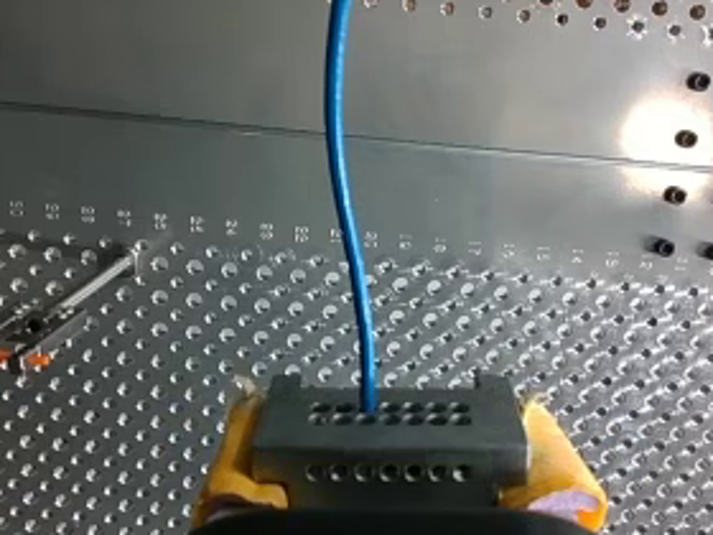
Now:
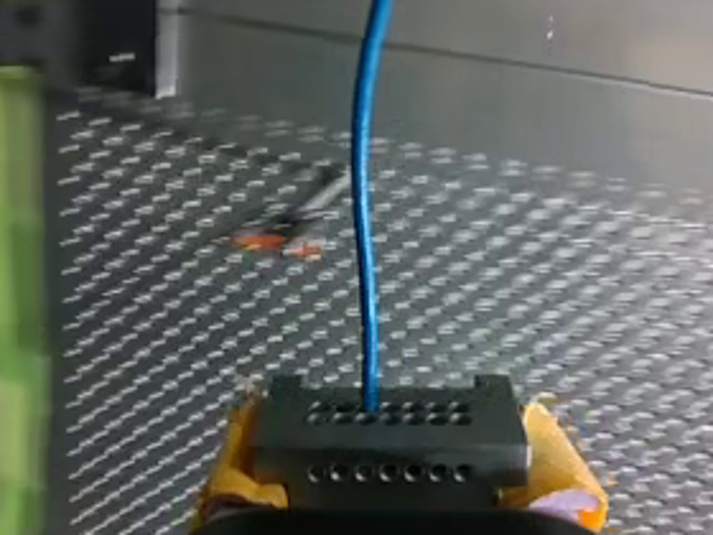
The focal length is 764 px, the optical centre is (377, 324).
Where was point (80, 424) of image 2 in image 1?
out of view
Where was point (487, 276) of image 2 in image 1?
[295, 342]
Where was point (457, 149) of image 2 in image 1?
[245, 218]
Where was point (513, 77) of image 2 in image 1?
[290, 145]
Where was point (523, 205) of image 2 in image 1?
[319, 268]
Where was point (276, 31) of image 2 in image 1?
[37, 114]
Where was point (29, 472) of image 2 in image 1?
out of view
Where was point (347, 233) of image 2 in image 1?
[144, 312]
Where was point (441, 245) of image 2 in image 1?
[244, 316]
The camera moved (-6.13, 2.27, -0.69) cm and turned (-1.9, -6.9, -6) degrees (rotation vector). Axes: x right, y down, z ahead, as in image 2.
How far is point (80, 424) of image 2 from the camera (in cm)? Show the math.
Match in image 1: out of view, so can't triangulate
Depth ~ 55.0 cm
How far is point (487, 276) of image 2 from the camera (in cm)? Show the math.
Match in image 1: (295, 342)
Lens distortion: small
Corrected for the turn = (295, 342) rotated by (1.9, 6.9, 6) degrees = (387, 313)
Parallax in x = 387 - 487 = -100 px
Pixels from centre = 387 - 377 = 10 px
Depth = (focal length * move right - pixels from centre * move ahead) / parallax = (764 * (-6.13) - 10 * (-0.69)) / (-100) = (-4683.32 - (-6.9)) / (-100) = -4676.42 / (-100) = 46.8 cm
